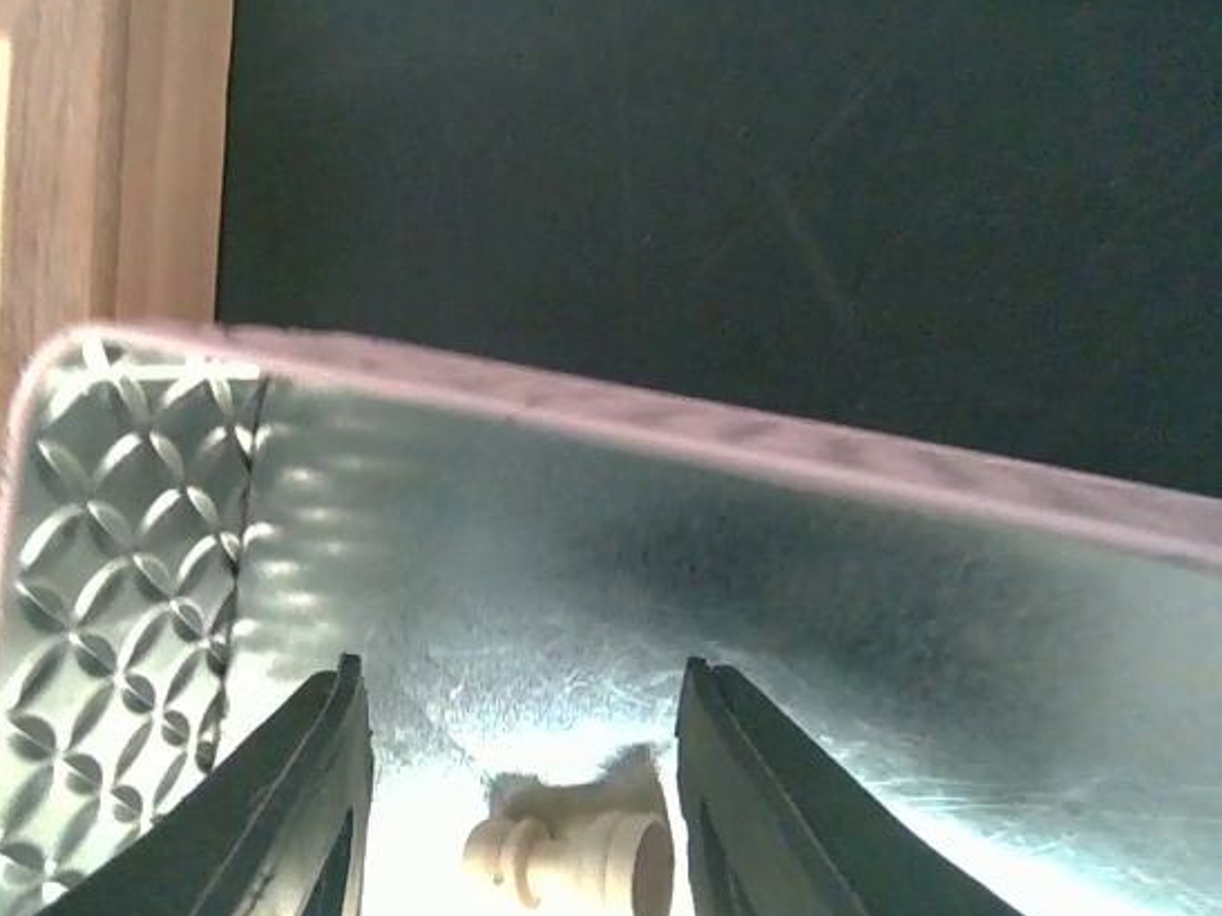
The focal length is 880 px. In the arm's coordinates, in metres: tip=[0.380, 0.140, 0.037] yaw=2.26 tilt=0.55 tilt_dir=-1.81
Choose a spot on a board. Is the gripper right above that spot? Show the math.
Board: pixel (48, 16)
Spot straight below the gripper: (590, 649)
Offset right in the image ≈ -0.075 m
Offset up in the image ≈ 0.090 m
Image right, in the arm's axes = (cos(yaw), sin(yaw)) = (cos(2.26), sin(2.26)) = (-0.636, 0.772)
Image up, in the arm's axes = (-sin(yaw), cos(yaw)) = (-0.772, -0.636)
Move = offset right * image right + offset up * image up = -0.075 * (-0.636, 0.772) + 0.090 * (-0.772, -0.636) = (-0.022, -0.115) m
New position = tip + move = (0.380, 0.140) + (-0.022, -0.115) = (0.358, 0.025) m
Length of the move = sqrt((-0.022)^2 + (-0.115)^2) = 0.117 m
Lined up (within 0.02 m)? 0.117 >= 0.02, so no
